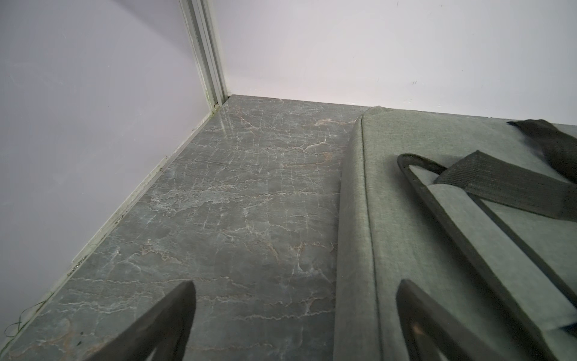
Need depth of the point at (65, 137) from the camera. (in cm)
~21.3 cm.
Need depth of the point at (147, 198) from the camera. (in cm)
~26.0 cm.
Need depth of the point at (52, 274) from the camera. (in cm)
~20.1 cm.
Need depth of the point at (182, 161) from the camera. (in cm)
~30.8 cm.
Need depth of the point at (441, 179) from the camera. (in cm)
~15.4 cm.
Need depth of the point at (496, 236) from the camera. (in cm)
~12.0 cm.
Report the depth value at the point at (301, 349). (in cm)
~15.0 cm.
